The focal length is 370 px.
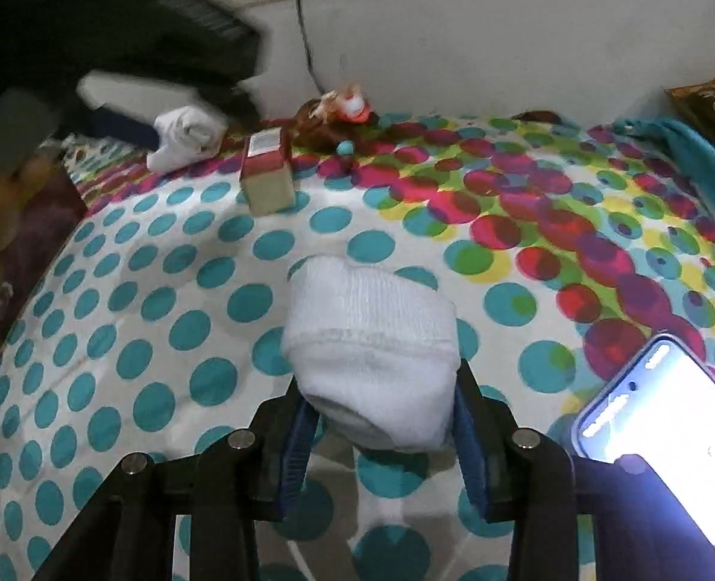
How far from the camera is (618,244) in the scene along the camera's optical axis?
0.540 ft

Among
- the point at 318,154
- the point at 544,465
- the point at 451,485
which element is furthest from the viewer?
the point at 318,154

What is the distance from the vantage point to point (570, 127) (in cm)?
25.1

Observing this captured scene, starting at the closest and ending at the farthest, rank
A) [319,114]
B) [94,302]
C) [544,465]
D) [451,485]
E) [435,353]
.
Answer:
[544,465], [435,353], [451,485], [94,302], [319,114]

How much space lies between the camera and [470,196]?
20.5 centimetres

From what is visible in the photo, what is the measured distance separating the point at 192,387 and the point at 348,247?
10.4 cm

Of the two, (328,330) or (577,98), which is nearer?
(328,330)

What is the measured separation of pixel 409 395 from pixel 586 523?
85 millimetres

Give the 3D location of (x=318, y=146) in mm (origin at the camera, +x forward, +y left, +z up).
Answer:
(253, 29, 103)

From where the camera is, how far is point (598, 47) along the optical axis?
0.199 meters

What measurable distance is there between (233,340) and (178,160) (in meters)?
0.187

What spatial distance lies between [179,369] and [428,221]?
0.148 meters

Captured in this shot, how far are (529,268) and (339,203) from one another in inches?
4.51

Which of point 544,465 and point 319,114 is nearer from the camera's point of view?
point 544,465

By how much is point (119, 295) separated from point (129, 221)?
0.278 feet

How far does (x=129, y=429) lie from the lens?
13.9 cm

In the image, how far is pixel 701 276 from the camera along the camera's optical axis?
140mm

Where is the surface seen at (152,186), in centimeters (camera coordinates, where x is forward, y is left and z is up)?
(27.8, 17.9, 8.7)

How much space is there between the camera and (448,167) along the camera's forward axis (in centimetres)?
22.6

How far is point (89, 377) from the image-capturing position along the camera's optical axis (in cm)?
16.0

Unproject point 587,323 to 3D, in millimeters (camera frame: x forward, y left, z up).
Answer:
(140, -100, -16)

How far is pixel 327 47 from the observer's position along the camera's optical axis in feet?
0.860
